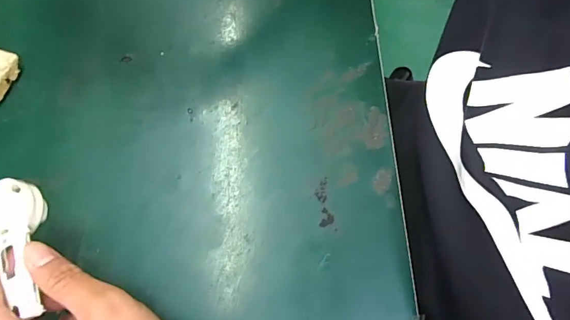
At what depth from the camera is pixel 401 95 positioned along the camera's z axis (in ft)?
1.686

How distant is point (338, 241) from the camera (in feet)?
1.059

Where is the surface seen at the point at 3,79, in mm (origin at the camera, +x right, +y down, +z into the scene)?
(-256, -73, 349)

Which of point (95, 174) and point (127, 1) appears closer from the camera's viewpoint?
point (95, 174)

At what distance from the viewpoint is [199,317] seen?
0.291 m

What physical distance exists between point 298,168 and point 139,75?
177 millimetres

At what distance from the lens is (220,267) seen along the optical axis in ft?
1.015

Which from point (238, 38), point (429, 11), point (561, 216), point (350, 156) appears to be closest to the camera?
point (561, 216)

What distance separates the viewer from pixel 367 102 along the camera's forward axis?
0.368 meters

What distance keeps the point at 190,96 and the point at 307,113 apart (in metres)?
0.110

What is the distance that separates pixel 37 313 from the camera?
22.7cm

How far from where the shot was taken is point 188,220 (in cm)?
32.3

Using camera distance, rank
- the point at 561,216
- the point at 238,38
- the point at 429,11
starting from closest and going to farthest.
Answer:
the point at 561,216
the point at 238,38
the point at 429,11

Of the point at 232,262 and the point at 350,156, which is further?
the point at 350,156

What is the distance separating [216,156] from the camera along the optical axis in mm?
344

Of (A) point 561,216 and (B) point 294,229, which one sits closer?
(A) point 561,216

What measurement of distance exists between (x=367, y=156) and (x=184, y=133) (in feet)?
0.540

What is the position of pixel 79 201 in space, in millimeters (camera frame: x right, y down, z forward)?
(-170, 35, 317)

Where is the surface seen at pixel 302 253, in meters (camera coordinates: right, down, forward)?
(0.014, 0.076, 0.318)

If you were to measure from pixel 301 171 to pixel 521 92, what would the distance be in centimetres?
17.3

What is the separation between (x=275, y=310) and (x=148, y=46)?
27.2 centimetres

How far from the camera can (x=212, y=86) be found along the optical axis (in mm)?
368

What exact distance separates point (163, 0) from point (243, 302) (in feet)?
1.004
